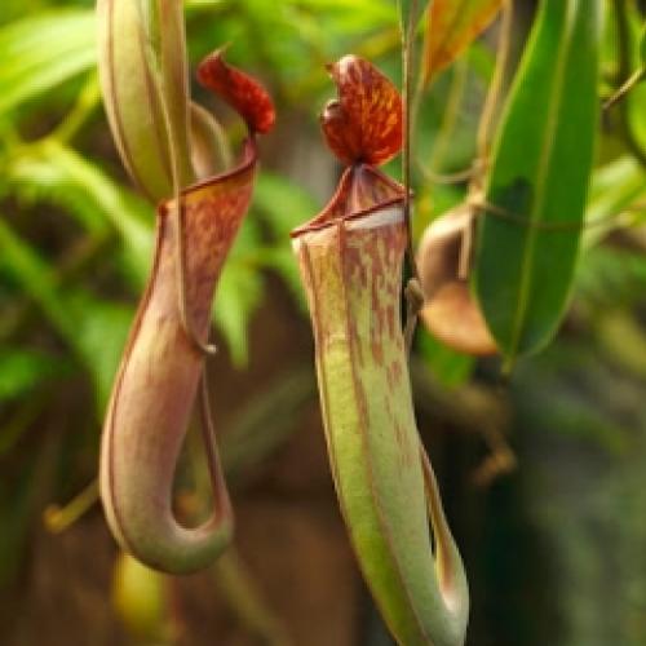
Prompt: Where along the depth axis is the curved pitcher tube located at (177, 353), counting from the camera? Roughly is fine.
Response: 23 inches

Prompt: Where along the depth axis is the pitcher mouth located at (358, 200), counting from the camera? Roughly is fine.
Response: 22 inches

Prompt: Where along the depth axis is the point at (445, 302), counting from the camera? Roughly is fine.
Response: 29 inches

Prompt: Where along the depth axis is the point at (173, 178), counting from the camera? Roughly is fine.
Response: 23 inches

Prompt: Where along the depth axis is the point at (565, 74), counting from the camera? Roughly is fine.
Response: 27 inches

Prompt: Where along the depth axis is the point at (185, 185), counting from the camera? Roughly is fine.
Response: 23 inches

